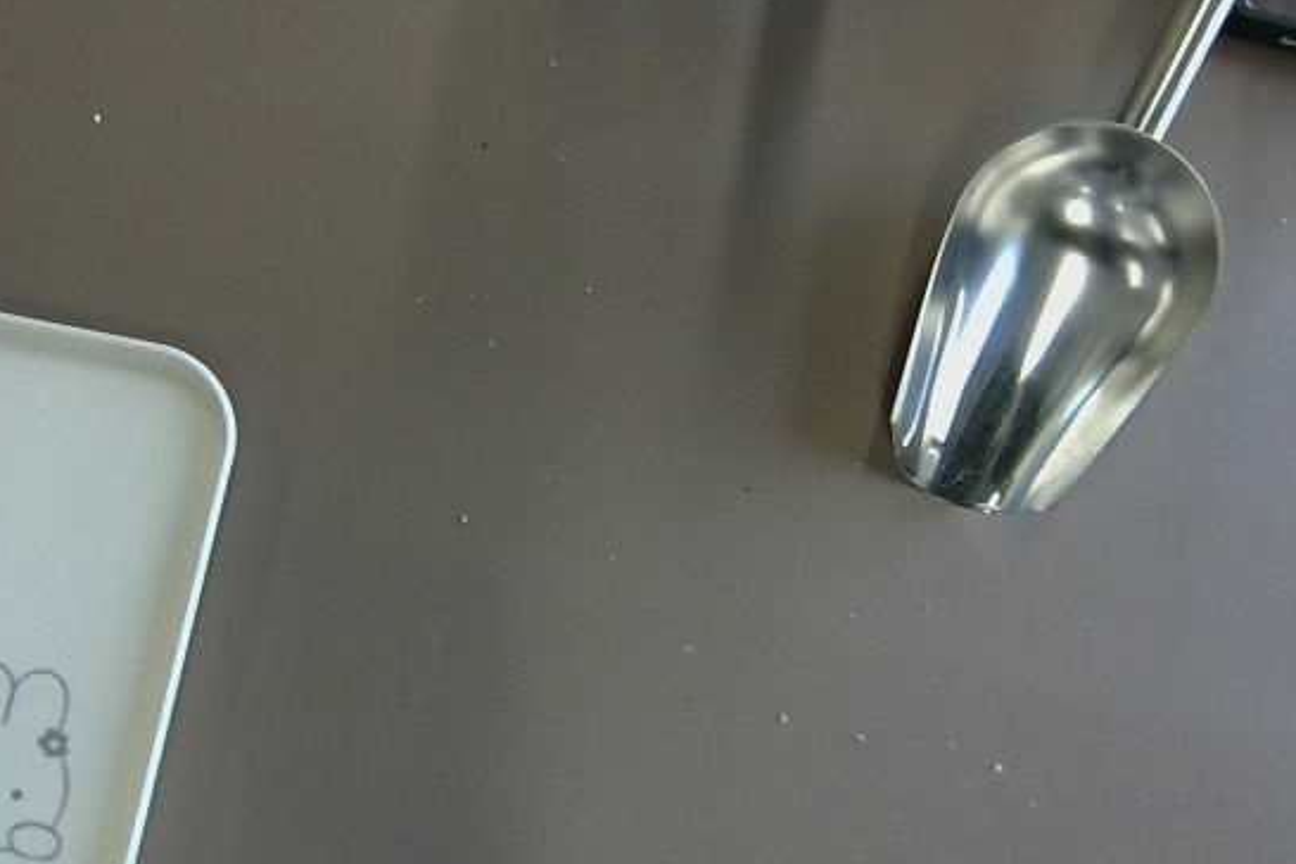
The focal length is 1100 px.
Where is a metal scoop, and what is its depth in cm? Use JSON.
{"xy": [1074, 281], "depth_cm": 40.2}
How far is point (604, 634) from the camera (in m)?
0.40
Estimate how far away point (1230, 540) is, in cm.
41.8
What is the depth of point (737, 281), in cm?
42.5
